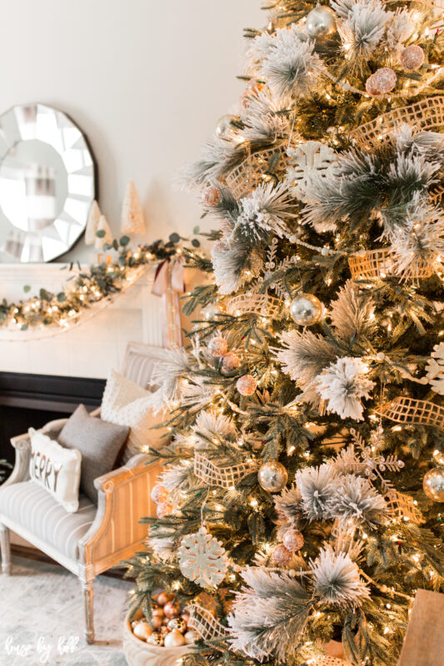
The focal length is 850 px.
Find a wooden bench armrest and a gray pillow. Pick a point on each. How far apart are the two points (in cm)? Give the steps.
Wooden bench armrest: at (120, 514), depth ≈ 360.8 cm
Gray pillow: at (92, 446), depth ≈ 369.3 cm
Difference in the image plane ≈ 30.3 cm
Depth difference = 369.3 - 360.8 = 8.5 cm
Distance = sqrt(difference in the image plane^2 + depth difference^2) = sqrt(30.3^2 + 8.5^2) = 31.5 cm
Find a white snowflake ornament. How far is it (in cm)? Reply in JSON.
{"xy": [202, 559], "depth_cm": 273.2}
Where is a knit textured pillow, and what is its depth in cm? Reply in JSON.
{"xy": [131, 413], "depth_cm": 374.9}
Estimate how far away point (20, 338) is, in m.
4.70
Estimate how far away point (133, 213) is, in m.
4.14
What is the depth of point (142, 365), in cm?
408.7
